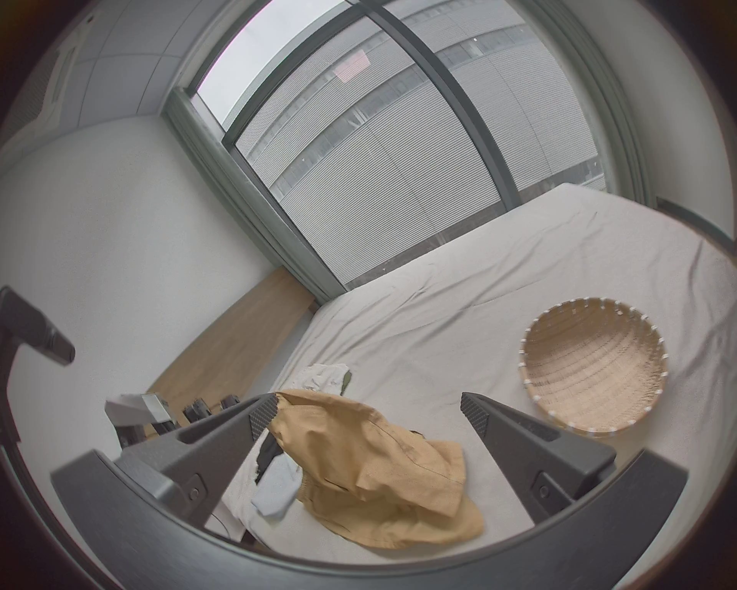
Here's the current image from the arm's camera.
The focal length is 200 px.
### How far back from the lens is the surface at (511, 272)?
It's 58.7 centimeters away.

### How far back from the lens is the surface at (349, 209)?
It's 132.0 centimeters away.

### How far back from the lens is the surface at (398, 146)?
It's 103.9 centimeters away.

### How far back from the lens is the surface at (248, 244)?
It's 143.1 centimeters away.

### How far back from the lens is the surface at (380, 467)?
It's 27.8 centimeters away.

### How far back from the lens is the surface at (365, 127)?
It's 101.2 centimeters away.

